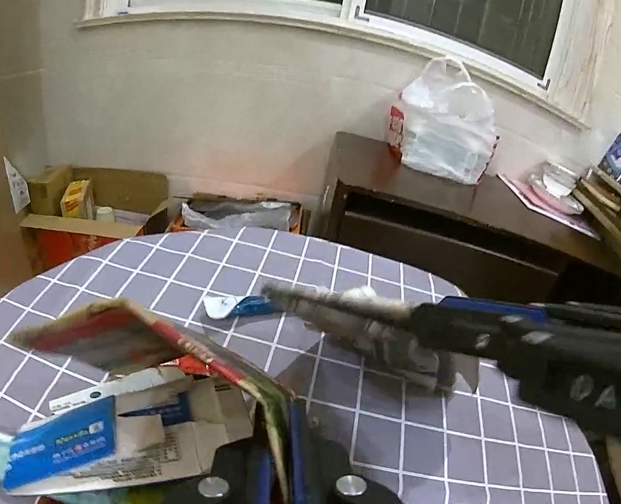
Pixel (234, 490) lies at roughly 71 millimeters from the camera.
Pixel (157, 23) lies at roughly 889 millimeters from the camera.
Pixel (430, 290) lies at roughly 362 millimeters from the camera.
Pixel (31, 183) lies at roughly 952 millimeters from the camera.
